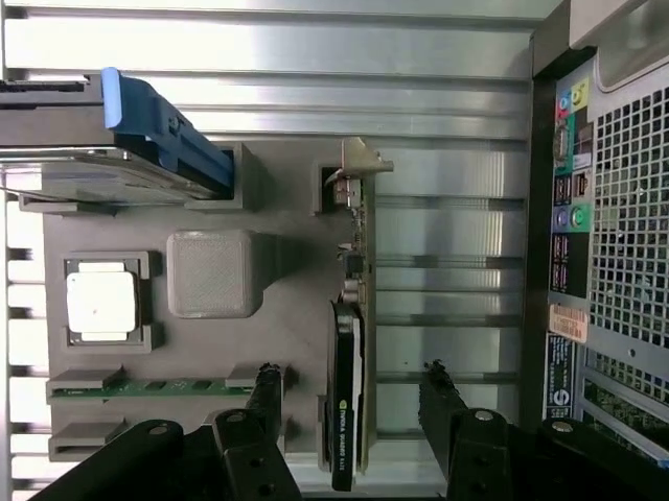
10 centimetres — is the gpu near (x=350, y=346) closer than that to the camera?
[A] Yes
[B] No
[B] No
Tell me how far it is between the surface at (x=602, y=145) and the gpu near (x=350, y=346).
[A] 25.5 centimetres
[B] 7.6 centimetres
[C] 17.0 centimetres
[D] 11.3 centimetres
[C] 17.0 centimetres
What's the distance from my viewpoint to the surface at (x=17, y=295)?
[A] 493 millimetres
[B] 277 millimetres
[B] 277 millimetres
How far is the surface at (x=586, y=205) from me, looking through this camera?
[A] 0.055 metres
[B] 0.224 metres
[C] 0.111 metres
[B] 0.224 metres
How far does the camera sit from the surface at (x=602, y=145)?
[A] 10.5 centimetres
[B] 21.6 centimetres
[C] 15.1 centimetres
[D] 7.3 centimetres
[B] 21.6 centimetres
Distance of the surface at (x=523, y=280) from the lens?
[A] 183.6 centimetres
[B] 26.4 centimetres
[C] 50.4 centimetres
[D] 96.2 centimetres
[B] 26.4 centimetres
